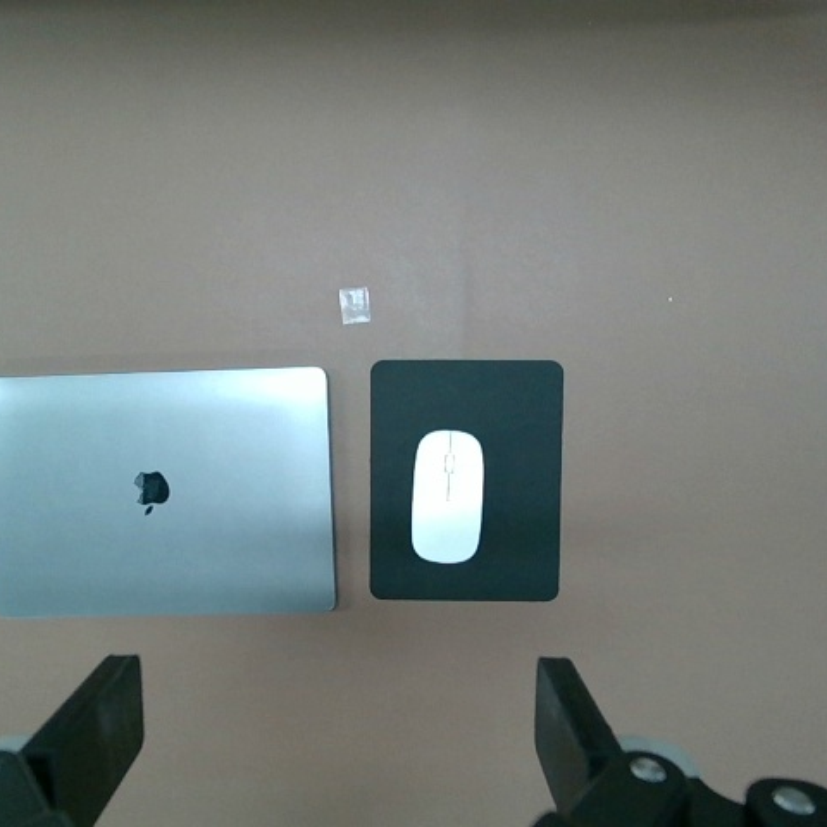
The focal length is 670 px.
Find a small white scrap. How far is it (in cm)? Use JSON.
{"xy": [355, 304], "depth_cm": 56.7}
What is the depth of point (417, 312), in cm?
56.6
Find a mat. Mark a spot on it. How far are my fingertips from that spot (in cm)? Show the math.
Where the fingertips would meet: at (340, 673), depth ≈ 16.4 cm
Mat: at (516, 397), depth ≈ 56.8 cm
Ahead = object depth - fingertip depth = 56.8 - 16.4 = 40.4 cm
Right of the fingertips ≈ 12.4 cm
Down from the fingertips ≈ -8.2 cm
Straight-line distance = √(ahead² + right² + down²) = √(40.4² + 12.4² + (-8.2)²) = 43.0 cm
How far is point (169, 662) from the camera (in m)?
0.595
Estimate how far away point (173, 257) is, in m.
0.570
